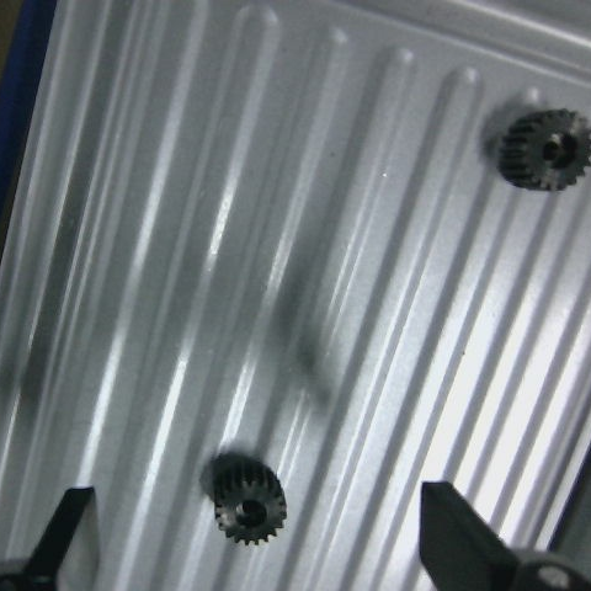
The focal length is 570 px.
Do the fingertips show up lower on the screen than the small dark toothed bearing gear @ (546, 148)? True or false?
True.
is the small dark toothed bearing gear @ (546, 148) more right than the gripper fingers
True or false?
True.
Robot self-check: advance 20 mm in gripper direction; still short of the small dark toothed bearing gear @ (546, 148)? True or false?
False.
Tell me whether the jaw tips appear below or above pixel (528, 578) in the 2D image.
Above.
